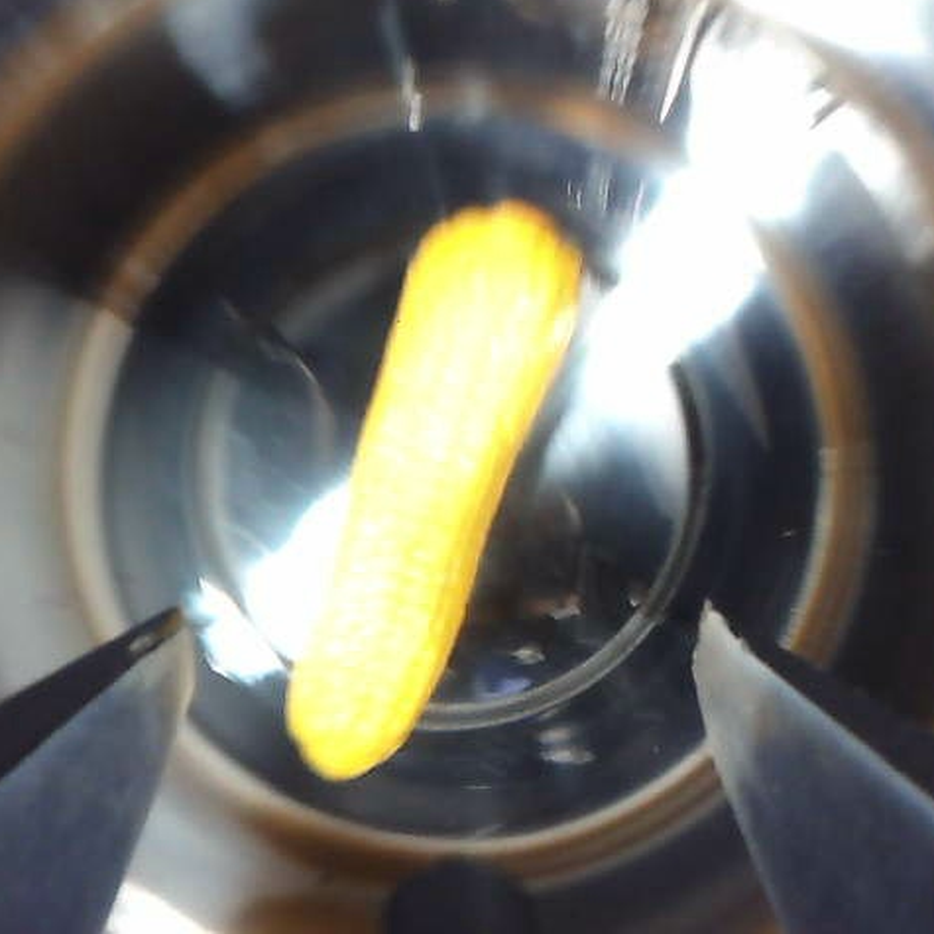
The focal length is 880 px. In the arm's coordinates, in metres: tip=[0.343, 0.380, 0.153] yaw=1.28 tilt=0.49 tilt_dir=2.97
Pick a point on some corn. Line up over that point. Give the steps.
Corn: at (433, 484)
Spot straight below the gripper: (456, 613)
Gap right in the picture ≈ -0.005 m
Gap up in the picture ≈ 0.027 m
Picture right, in the arm's axes = (cos(yaw), sin(yaw)) = (cos(1.28), sin(1.28)) = (0.287, 0.958)
Picture up, in the arm's axes = (-sin(yaw), cos(yaw)) = (-0.958, 0.287)
Move = gap right * picture right + gap up * picture up = -0.005 * (0.287, 0.958) + 0.027 * (-0.958, 0.287) = (-0.027, 0.003) m
Target = tip + move = (0.343, 0.380) + (-0.027, 0.003) = (0.316, 0.383) m
Length of the move = sqrt((-0.027)^2 + 0.003^2) = 0.027 m
Lined up before the move (within 0.02 m)? 0.027 >= 0.02, so no
